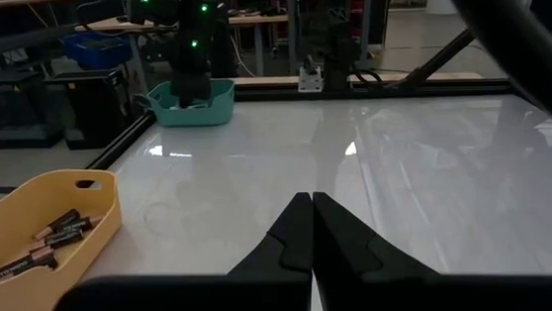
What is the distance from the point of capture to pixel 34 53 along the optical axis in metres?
3.264

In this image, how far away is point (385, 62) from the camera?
335.7cm

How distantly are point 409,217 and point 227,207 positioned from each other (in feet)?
0.690

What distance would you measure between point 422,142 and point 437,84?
0.245 metres

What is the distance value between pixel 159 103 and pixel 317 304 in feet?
1.623

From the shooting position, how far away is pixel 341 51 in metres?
0.624

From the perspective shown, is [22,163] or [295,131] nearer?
[295,131]

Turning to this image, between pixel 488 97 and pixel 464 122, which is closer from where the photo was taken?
pixel 464 122

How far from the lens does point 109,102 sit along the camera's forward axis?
2.288 meters

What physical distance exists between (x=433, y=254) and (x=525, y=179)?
201mm

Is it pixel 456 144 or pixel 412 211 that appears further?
pixel 456 144

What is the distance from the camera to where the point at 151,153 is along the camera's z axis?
1.701ft

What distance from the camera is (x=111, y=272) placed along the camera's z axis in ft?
1.021

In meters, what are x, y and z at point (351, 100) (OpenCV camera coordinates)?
(0.158, -0.115, 0.667)

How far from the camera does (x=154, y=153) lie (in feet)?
1.699

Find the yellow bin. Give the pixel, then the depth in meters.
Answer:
[94,203], 0.373 meters

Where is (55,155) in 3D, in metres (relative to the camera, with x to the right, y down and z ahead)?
(-1.619, -0.004, 2.351)

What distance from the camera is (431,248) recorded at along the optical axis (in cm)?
31.5
